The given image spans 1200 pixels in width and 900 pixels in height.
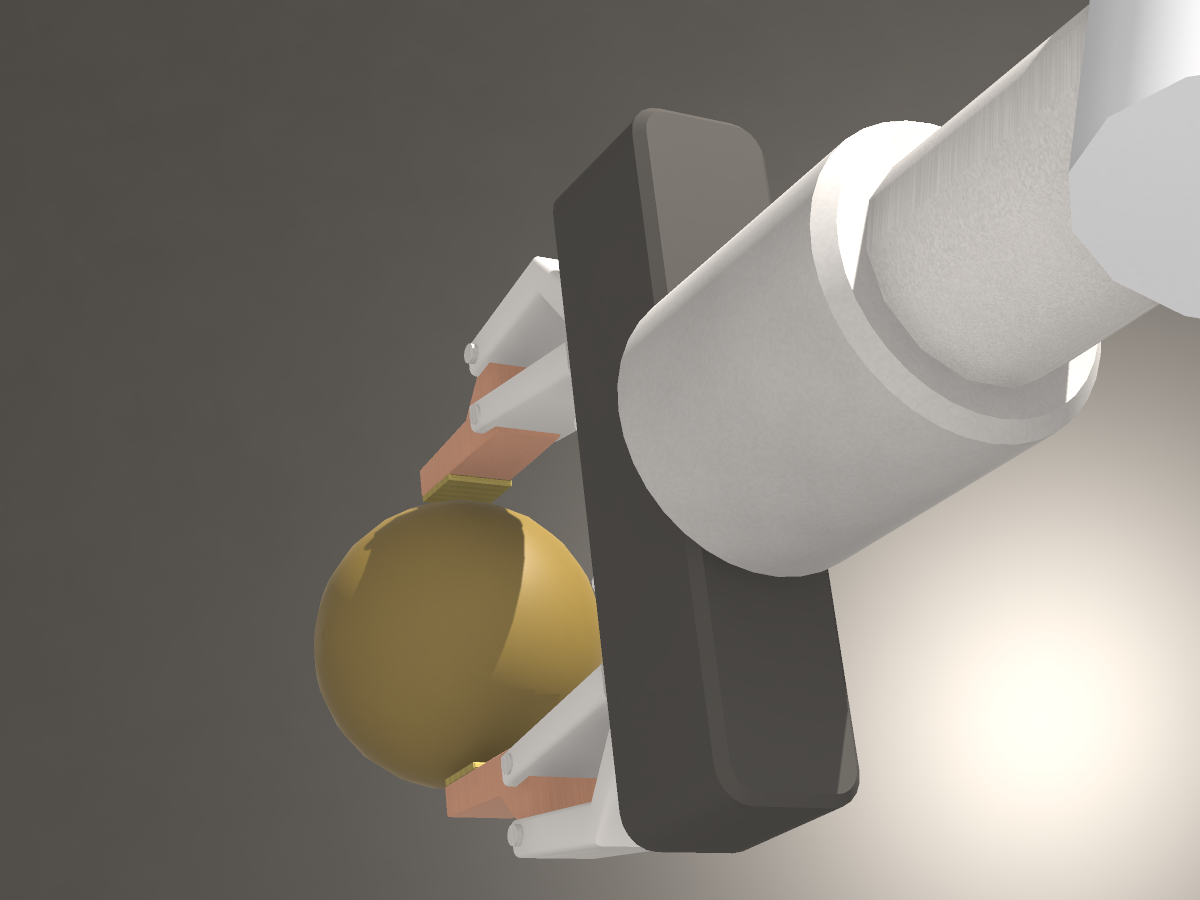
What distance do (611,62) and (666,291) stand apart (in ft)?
5.28

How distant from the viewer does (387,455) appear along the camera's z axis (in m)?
1.77

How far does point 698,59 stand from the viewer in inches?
77.99

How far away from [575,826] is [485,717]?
0.05 metres

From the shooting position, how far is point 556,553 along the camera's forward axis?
488mm

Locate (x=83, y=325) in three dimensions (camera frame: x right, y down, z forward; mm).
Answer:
(-439, -106, 1835)

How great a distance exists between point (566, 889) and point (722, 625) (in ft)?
4.03

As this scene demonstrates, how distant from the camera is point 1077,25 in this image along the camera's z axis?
30.5 centimetres

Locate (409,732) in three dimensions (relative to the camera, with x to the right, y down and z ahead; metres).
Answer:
(-0.042, 0.062, 0.472)

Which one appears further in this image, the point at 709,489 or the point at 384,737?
the point at 384,737

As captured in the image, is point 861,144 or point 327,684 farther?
point 327,684

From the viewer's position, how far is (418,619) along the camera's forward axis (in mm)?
467

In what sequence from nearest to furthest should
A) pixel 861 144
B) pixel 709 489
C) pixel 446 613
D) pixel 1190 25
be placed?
1. pixel 1190 25
2. pixel 861 144
3. pixel 709 489
4. pixel 446 613

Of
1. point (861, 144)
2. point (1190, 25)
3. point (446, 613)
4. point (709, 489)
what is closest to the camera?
point (1190, 25)

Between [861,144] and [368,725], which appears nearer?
[861,144]

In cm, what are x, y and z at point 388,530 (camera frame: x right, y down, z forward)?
(-4.8, 1.8, 48.6)

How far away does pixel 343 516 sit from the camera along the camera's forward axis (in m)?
1.74

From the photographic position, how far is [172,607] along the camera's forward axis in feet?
5.56

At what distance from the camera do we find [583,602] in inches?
19.13

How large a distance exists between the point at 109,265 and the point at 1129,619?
0.91m

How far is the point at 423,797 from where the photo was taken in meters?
1.61

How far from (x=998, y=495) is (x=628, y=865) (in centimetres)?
43.3

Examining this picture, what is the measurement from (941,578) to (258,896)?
580 millimetres
